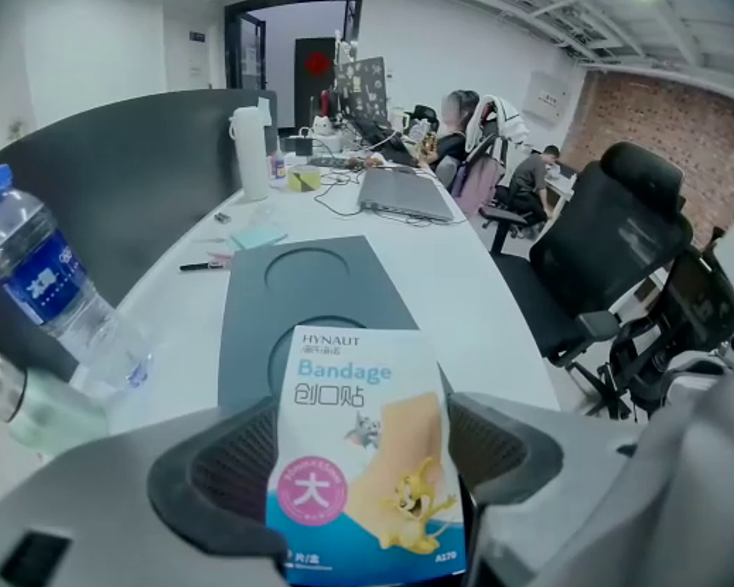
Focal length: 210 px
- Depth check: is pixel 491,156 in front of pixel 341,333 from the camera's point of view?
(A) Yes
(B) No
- (B) No
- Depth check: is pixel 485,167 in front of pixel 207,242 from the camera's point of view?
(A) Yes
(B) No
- (B) No
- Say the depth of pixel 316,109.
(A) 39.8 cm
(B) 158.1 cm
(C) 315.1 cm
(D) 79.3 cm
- (D) 79.3 cm
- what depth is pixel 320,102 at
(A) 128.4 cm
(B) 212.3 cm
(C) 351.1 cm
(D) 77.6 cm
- (D) 77.6 cm
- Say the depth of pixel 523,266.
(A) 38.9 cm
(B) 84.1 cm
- (B) 84.1 cm
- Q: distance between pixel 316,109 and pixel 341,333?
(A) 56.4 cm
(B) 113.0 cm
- (B) 113.0 cm
